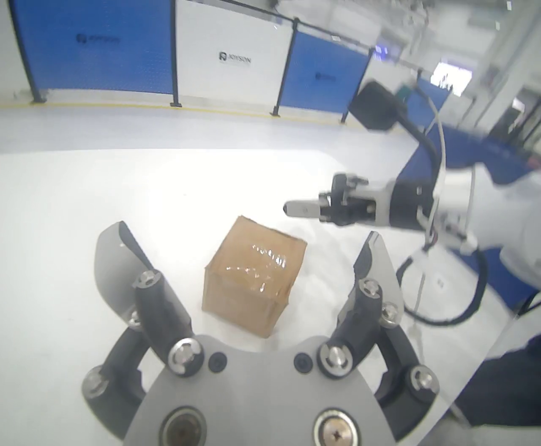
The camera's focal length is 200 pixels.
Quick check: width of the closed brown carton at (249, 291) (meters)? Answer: 0.072 meters
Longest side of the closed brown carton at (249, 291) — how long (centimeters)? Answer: It measures roughly 10.7 centimeters.
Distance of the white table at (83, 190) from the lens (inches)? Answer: Depth: 12.6 inches.
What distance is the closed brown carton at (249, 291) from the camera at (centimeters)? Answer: Estimated at 16.6 centimeters.
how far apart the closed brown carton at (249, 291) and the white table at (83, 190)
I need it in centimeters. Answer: About 34.0 centimeters.
